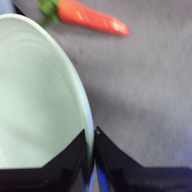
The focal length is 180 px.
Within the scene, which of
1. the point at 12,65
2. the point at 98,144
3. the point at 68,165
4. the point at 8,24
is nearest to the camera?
the point at 68,165

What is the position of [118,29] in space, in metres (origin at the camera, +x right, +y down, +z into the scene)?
(0.040, -0.120, 0.327)

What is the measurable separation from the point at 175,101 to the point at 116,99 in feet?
0.307

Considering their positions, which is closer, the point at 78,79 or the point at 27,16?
the point at 78,79

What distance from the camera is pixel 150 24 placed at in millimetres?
332

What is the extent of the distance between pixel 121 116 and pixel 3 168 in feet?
0.605

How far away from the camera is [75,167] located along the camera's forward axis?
3.11 inches

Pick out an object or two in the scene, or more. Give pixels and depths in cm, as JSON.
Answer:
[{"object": "plate", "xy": [21, 100], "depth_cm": 20.3}]

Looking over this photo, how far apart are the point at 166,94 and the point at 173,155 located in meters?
0.095

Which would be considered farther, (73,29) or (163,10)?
(73,29)

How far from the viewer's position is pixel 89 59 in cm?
34.4

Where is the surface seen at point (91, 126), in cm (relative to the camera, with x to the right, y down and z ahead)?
(-0.3, 1.9, 11.2)

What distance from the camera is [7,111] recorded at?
0.703 feet

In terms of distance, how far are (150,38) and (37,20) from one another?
0.243 metres

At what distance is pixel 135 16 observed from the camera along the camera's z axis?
0.343 metres

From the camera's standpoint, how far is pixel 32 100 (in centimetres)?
19.3

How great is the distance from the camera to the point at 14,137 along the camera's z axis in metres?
0.211

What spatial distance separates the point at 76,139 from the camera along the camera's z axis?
108 mm
